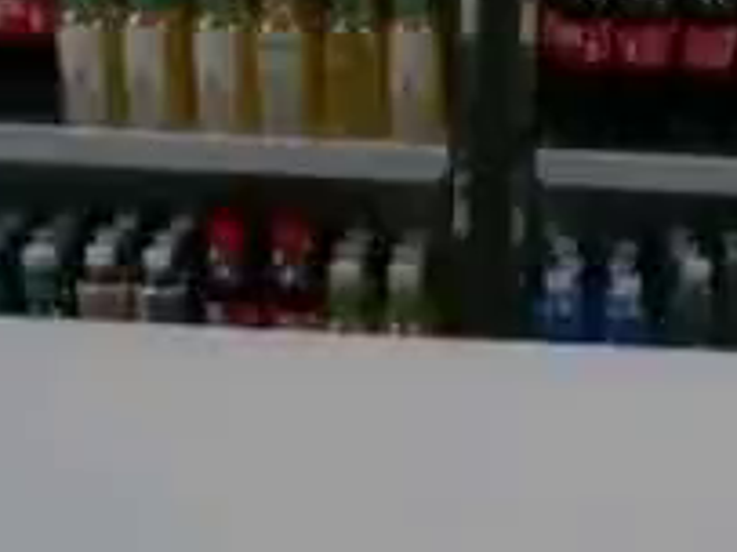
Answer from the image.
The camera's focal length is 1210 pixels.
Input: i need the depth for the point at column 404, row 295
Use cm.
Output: 146 centimetres
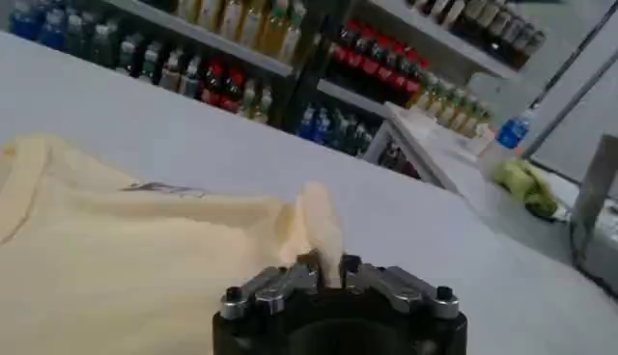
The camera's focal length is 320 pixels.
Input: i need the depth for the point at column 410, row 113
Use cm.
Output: 109 centimetres
